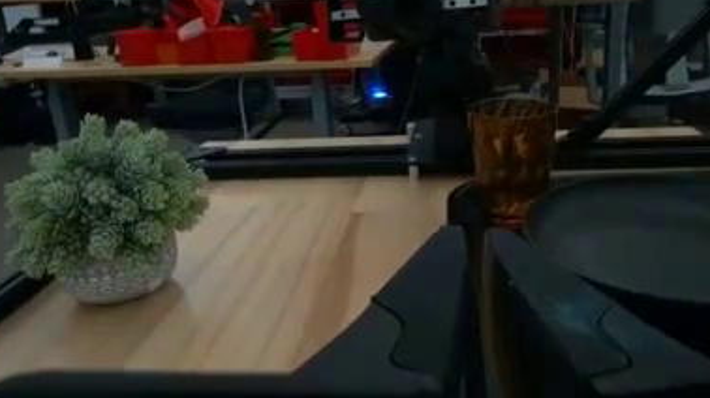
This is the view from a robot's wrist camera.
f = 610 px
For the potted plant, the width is 4.6 in.
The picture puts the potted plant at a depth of 17.3 in.
